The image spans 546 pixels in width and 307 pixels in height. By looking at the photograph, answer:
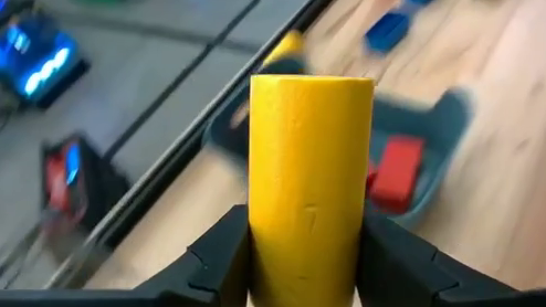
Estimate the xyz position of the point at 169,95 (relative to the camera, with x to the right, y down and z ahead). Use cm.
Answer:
(-57.6, -32.2, 198.9)

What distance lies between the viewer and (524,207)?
294 mm

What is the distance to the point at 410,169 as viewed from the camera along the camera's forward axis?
307 mm

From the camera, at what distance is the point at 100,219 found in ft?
3.64

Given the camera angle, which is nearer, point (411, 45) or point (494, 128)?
point (494, 128)

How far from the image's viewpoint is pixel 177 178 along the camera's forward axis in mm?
420

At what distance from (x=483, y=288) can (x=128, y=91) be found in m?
2.30

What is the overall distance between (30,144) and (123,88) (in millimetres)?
635

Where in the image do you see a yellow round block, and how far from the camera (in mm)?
(310, 183), 79 mm

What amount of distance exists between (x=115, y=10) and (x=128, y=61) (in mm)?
901

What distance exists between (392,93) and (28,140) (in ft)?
7.72

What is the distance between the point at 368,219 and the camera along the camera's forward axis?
0.309 feet

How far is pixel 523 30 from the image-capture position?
420 millimetres

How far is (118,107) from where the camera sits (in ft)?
6.76

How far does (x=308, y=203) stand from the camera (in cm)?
7.9

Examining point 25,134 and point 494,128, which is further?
point 25,134

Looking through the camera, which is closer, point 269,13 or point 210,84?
point 210,84

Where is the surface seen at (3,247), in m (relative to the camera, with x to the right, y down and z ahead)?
(-1.256, 0.441, 1.615)
